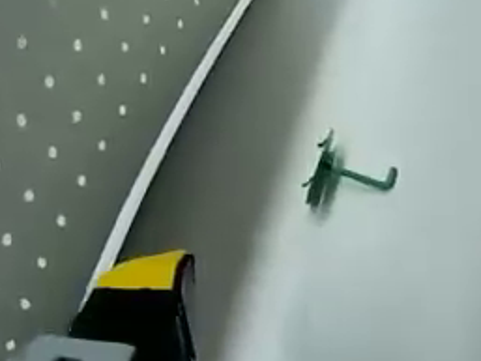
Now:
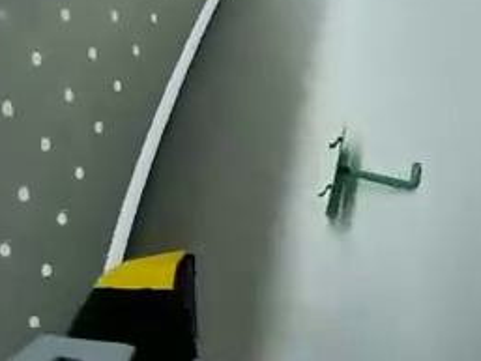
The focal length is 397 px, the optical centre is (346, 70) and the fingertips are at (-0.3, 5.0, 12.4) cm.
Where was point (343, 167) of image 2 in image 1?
[326, 163]
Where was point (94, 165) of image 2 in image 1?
[96, 175]
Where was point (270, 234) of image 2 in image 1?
[257, 222]
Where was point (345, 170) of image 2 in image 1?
[327, 165]
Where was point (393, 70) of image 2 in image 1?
[387, 86]
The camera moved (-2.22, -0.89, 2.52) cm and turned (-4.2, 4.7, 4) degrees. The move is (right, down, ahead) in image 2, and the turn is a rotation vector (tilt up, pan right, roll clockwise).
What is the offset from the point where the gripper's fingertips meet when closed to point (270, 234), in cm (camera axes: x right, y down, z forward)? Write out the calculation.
Same point in image 1: (257, 222)
Lens distortion: large, but it has little effect on this depth
Corrected for the turn = (257, 222) rotated by (4.2, -4.7, -4) degrees = (235, 199)
Parallax in x = 235 - 270 = -35 px
Pixels from centre = 235 - 346 = -111 px
Depth = (focal length · move right - pixels from centre · move ahead) / parallax = (397 · (-2.22) - (-111) · 2.52) / (-35) = (-881.34 - (-279.72)) / (-35) = -601.62 / (-35) = 17.2 cm
Right of the camera ≈ -3.6 cm
Down from the camera ≈ 7.7 cm
From the fingertips = (right, down, depth) - fingertips = (-3.6, 7.7, 17.2) - (-0.3, 5.0, 12.4) = (-3.3, 2.7, 4.8) cm
If I closed now, would that point be between the fingertips? no
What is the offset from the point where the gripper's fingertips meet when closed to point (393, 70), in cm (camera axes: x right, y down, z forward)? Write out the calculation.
Same point in image 1: (387, 86)
Lens distortion: small
Corrected for the turn = (387, 86) rotated by (4.2, -4.7, -4) degrees = (354, 55)
Parallax in x = 354 - 393 = -39 px
Pixels from centre = 354 - 346 = 8 px
Depth = (focal length · move right - pixels from centre · move ahead) / parallax = (397 · (-2.22) - 8 · 2.52) / (-39) = (-881.34 - 20.16) / (-39) = -901.5 / (-39) = 23.1 cm
Right of the camera = (x - centre x) · depth / focal length = (393 - 346) · 23.1 / 397 = 2.7 cm
Down from the camera = (y - centre y) · depth / focal length = (70 - 70) · 23.1 / 397 = 0.0 cm
From the fingertips = (right, down, depth) - fingertips = (2.7, 0.0, 23.1) - (-0.3, 5.0, 12.4) = (3.0, -5.0, 10.7) cm
If I closed now, would that point be between the fingertips? no
